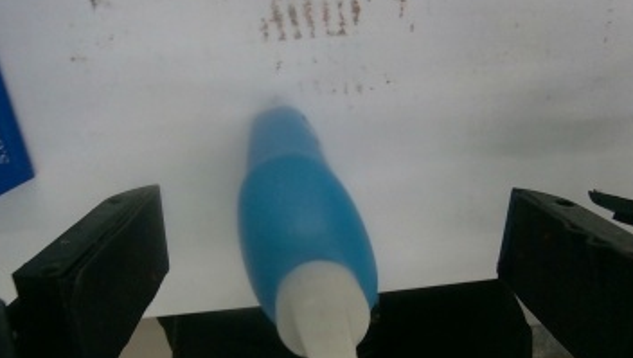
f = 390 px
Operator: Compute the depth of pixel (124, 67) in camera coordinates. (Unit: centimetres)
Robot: I'd say 28.0 centimeters.
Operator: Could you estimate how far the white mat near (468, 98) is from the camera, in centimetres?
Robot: 32.8 centimeters from the camera.
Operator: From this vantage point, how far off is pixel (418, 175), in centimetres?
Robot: Depth: 34.6 centimeters.
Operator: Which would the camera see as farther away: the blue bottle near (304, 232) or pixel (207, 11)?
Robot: Pixel (207, 11) is more distant.
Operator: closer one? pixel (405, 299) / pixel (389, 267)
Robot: Pixel (389, 267).
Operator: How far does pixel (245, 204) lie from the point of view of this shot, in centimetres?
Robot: 17.8 centimeters.
